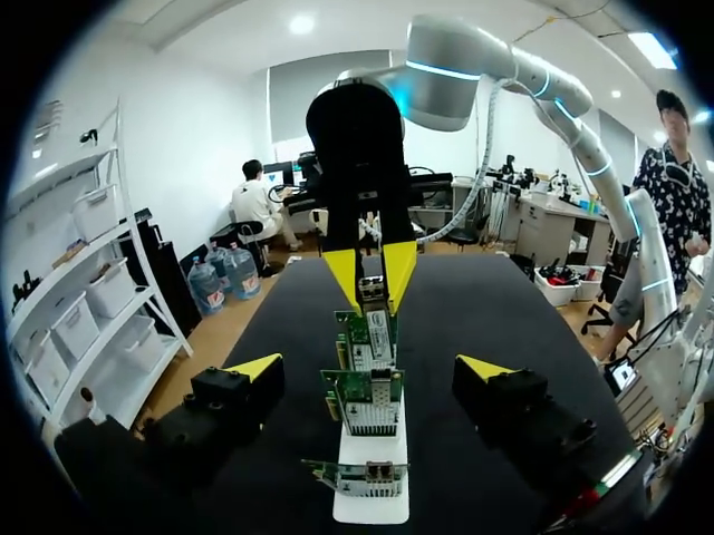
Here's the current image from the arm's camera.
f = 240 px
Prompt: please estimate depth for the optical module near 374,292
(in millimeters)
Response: Depth: 166 millimeters.

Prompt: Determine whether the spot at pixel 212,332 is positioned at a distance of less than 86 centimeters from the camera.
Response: No

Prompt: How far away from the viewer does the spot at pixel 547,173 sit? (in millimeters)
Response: It's about 2346 millimeters away.

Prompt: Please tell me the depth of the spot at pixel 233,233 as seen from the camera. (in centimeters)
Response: Its depth is about 209.2 centimeters.

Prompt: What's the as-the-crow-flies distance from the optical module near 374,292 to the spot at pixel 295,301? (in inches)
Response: Just about 15.4 inches.

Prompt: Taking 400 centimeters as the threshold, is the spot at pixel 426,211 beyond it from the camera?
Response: No

